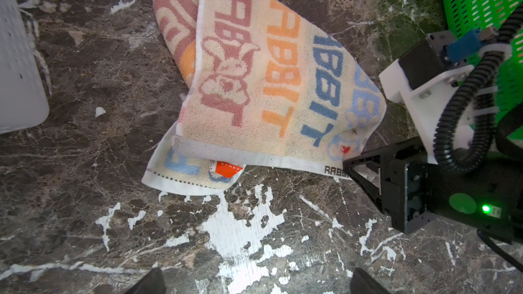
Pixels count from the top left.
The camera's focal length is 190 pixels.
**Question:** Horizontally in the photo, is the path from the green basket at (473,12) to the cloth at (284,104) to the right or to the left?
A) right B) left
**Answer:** B) left

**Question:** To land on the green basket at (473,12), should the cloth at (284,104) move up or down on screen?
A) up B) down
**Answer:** A) up

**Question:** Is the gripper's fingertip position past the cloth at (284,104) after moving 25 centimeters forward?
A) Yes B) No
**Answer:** A) Yes

